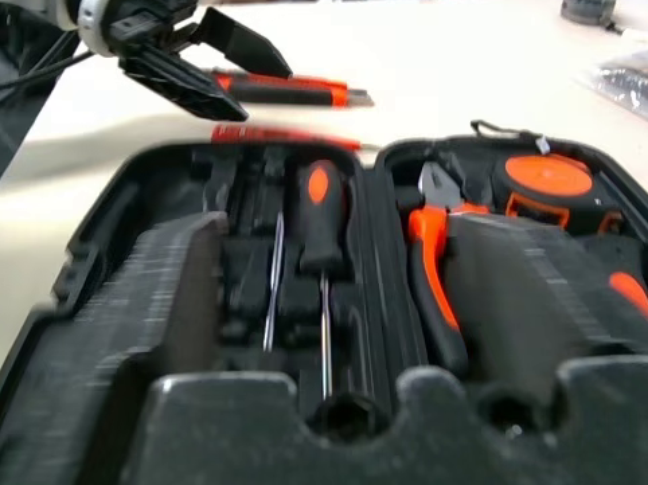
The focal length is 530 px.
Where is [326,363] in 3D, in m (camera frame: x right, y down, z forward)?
(0.001, 0.046, 0.208)

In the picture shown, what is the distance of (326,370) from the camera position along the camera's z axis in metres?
0.21

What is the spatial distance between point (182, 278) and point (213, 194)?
0.711 feet

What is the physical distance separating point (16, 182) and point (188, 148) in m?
0.12

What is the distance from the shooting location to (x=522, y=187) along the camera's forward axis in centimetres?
28.1

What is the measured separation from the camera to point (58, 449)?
62 millimetres

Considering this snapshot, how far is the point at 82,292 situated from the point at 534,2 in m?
0.69

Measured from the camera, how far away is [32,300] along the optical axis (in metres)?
0.26

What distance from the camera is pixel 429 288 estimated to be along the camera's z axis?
23.1 cm

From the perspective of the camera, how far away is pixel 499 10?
25.94 inches

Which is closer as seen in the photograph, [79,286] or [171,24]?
[79,286]

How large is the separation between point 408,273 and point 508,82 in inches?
12.34

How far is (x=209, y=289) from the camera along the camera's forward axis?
0.09 m

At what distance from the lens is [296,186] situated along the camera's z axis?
0.30 meters

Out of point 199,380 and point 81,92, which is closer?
point 199,380

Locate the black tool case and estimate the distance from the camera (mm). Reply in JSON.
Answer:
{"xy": [79, 285], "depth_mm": 225}

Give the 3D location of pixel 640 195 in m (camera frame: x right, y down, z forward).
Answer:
(0.162, -0.024, 0.275)

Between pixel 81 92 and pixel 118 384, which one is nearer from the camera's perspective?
pixel 118 384
